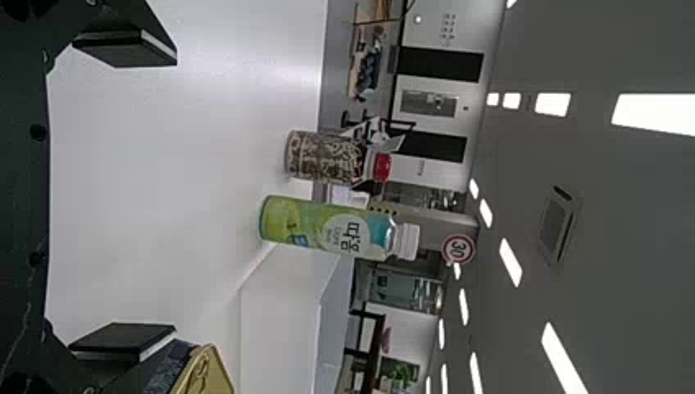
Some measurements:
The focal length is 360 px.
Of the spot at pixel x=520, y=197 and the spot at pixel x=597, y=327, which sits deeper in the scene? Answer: Of the spot at pixel x=520, y=197 and the spot at pixel x=597, y=327, the one with the larger depth is the spot at pixel x=520, y=197.
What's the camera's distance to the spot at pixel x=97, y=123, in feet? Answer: The spot at pixel x=97, y=123 has a depth from the camera of 0.6 feet.
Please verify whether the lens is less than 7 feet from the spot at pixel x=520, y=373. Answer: No.
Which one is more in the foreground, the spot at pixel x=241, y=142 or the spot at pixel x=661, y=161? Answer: In the depth comparison of the spot at pixel x=241, y=142 and the spot at pixel x=661, y=161, the closer one is the spot at pixel x=241, y=142.
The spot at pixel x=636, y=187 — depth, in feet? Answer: The spot at pixel x=636, y=187 lies at roughly 9.9 feet from the camera.
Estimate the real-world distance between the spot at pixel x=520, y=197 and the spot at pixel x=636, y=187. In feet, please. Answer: The segment joining the spot at pixel x=520, y=197 and the spot at pixel x=636, y=187 has a length of 8.9 feet.
